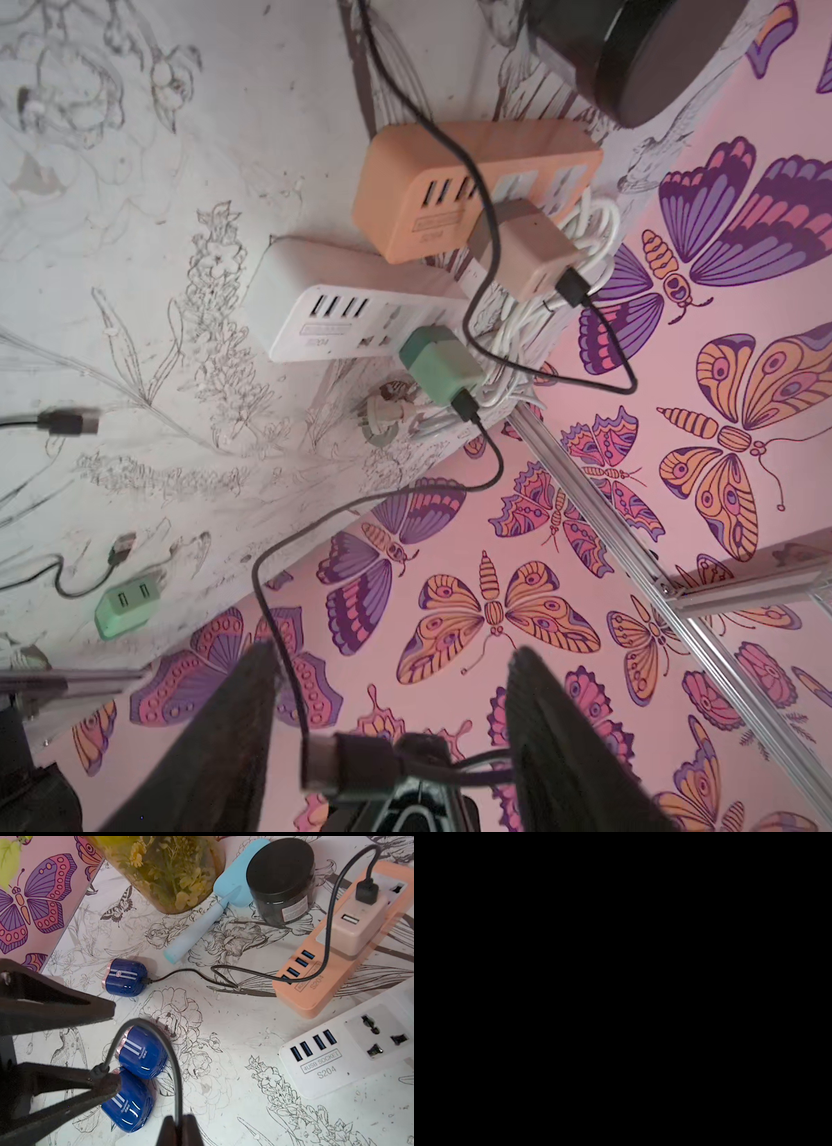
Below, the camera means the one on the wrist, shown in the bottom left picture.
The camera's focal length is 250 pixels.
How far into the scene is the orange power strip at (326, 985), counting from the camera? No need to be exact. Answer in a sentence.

The depth is 248 mm.

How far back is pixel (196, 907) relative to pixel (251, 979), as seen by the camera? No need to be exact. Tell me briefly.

Looks like 76 mm.

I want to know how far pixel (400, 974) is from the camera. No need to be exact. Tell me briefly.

Estimated at 257 mm.

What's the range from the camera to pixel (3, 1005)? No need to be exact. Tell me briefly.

Approximately 106 mm.

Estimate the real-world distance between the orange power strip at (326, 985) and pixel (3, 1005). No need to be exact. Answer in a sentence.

They're about 251 mm apart.

